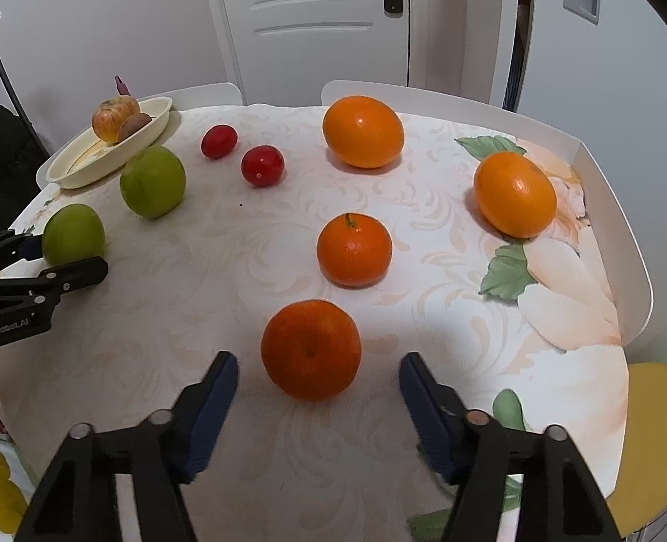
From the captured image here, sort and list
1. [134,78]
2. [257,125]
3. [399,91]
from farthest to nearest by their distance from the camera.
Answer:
[134,78]
[257,125]
[399,91]

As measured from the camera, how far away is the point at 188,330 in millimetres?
137

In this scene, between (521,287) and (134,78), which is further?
(134,78)

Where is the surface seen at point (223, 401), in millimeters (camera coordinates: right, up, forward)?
(-36, -44, 88)

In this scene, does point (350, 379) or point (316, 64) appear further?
point (316, 64)

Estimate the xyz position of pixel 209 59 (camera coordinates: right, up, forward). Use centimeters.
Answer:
(-51.8, 92.9, 96.7)

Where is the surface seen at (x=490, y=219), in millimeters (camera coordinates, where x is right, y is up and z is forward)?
(97, 32, 163)

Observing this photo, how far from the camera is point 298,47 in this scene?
93.7 centimetres

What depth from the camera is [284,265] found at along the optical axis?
0.159 metres

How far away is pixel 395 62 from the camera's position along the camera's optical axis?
884 mm

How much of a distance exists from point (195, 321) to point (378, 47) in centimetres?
113.5

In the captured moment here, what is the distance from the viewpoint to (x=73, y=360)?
0.405 ft

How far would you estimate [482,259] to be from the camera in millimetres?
157

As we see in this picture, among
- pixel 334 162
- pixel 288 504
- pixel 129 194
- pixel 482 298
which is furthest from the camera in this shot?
pixel 334 162

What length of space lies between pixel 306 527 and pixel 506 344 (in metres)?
0.120

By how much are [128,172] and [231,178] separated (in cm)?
8.3

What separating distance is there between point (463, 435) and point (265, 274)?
0.404 feet

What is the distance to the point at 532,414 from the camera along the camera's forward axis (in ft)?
0.330

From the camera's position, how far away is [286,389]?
102 mm

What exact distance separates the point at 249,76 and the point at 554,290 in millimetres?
1404

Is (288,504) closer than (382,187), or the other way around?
(288,504)

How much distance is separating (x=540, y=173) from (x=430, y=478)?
176 millimetres

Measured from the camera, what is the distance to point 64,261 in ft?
0.448
